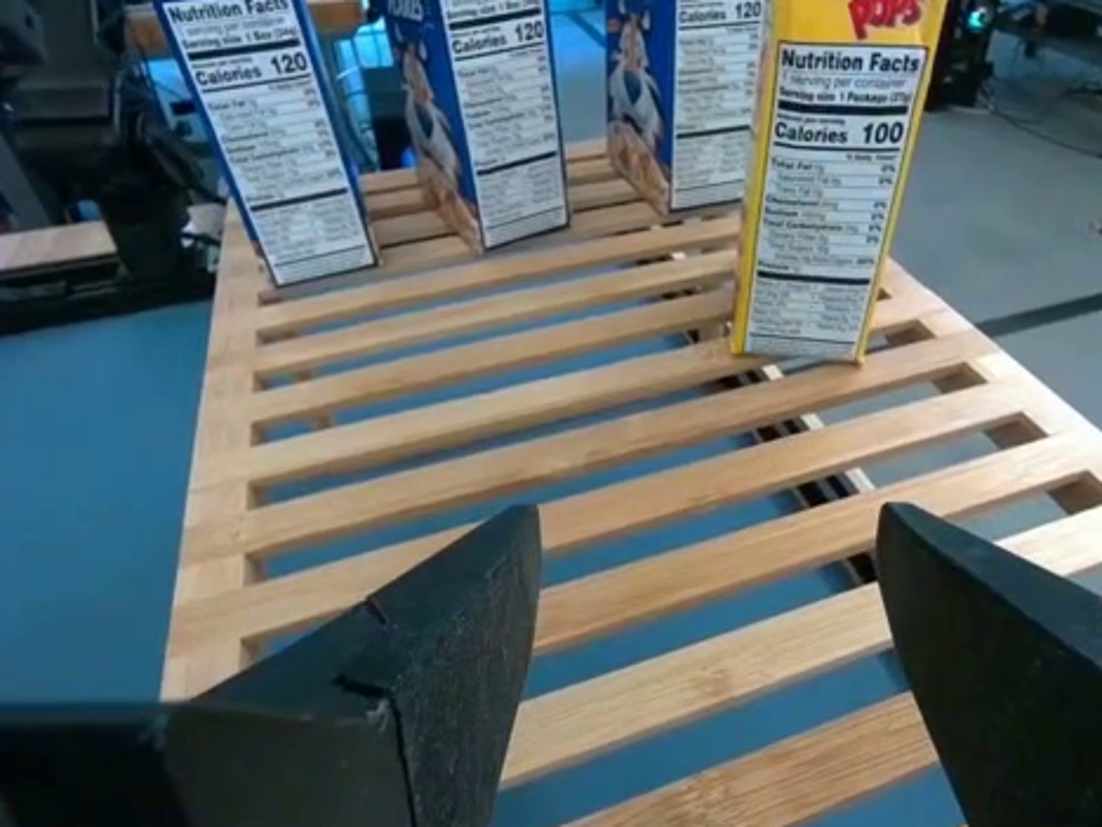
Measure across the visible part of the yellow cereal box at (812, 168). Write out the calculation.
True size ≈ 3.9 cm
Endpoints: (755, 159), (903, 184)
Size in the image = sqrt((903 - 755)^2 + (184 - 159)^2) = 150 px
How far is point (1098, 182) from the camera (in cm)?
256.9
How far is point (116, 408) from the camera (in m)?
0.51
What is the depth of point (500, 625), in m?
0.08
